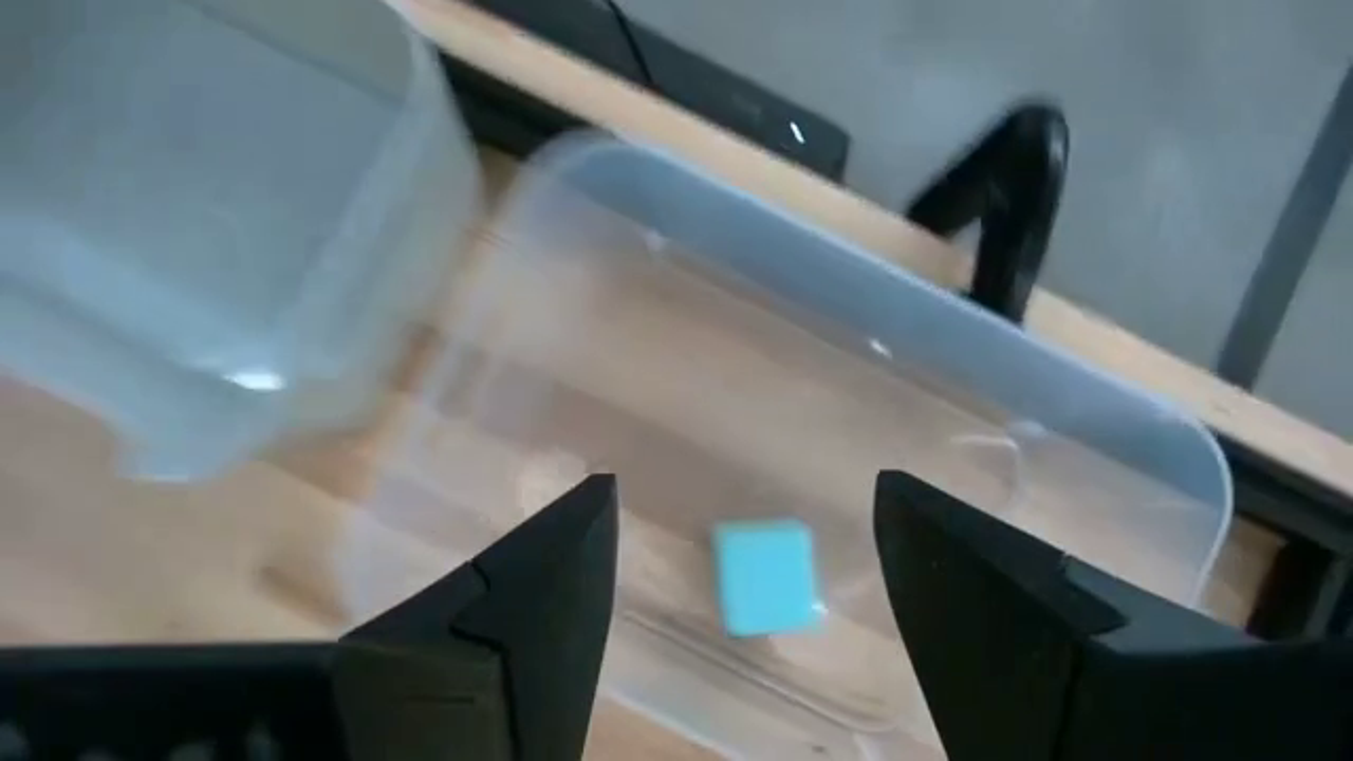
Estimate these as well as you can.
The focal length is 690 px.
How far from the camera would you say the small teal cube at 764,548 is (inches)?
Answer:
About 8.6 inches.
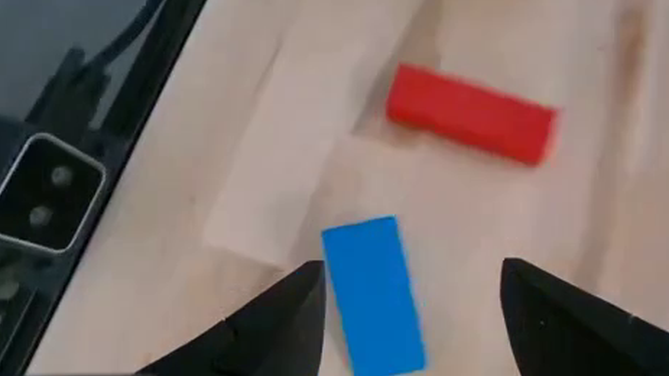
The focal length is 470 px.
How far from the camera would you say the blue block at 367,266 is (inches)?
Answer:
About 7.7 inches.
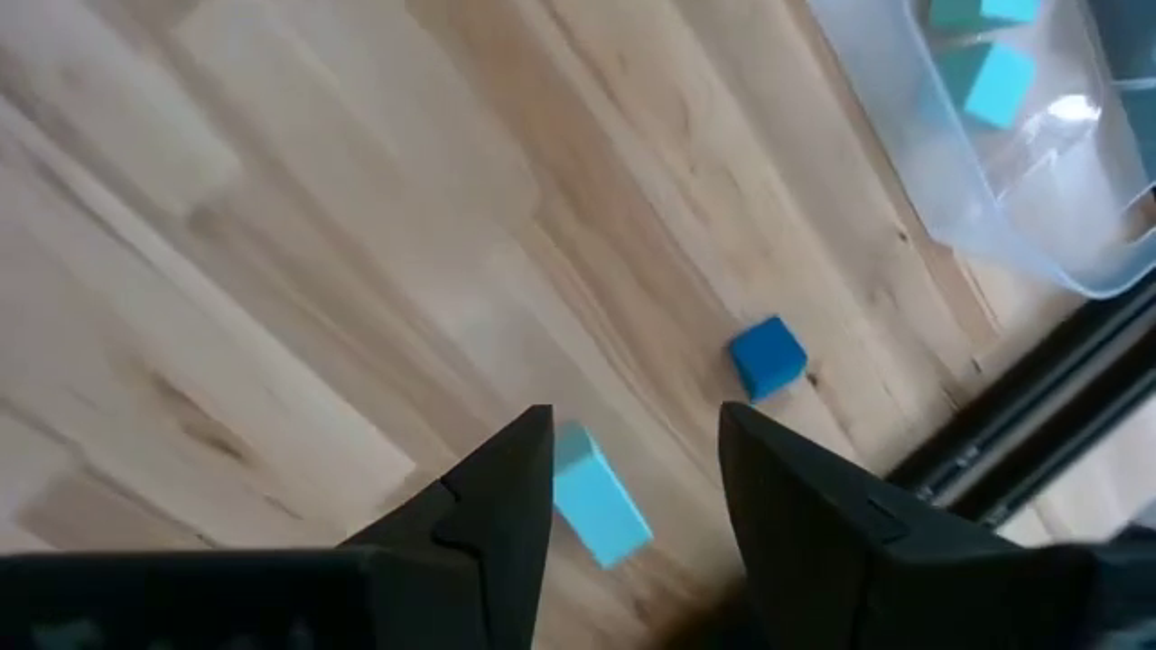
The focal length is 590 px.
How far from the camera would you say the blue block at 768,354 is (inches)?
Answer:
About 11.7 inches.
